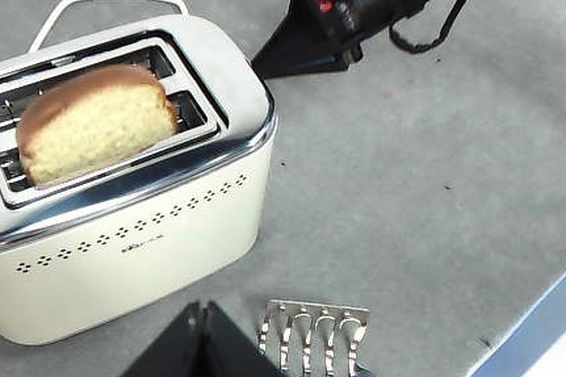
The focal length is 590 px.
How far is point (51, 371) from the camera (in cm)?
49.1
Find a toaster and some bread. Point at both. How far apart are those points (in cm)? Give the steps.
Toaster: at (55, 258), depth: about 37.9 cm
Bread: at (96, 120), depth: about 37.3 cm
Difference in the image plane: about 9.1 cm
Depth difference = 37.9 - 37.3 = 0.6 cm
Straight-line distance = sqrt(difference in the image plane^2 + depth difference^2) = sqrt(9.1^2 + 0.6^2) = 9.1 cm
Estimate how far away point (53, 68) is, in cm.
43.4
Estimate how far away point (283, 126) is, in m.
0.64
